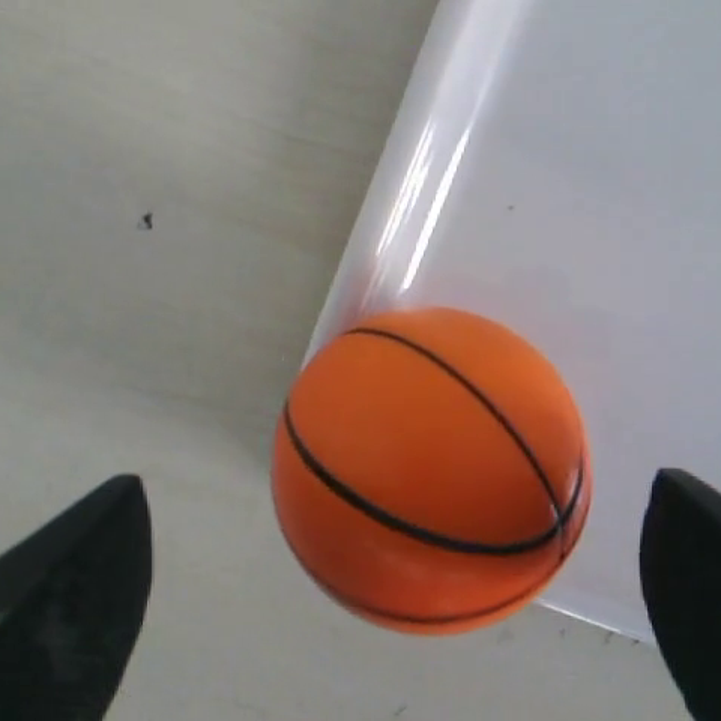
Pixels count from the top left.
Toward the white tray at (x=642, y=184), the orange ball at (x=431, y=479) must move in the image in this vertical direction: up.
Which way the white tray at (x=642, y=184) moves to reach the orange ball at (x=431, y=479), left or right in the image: left.
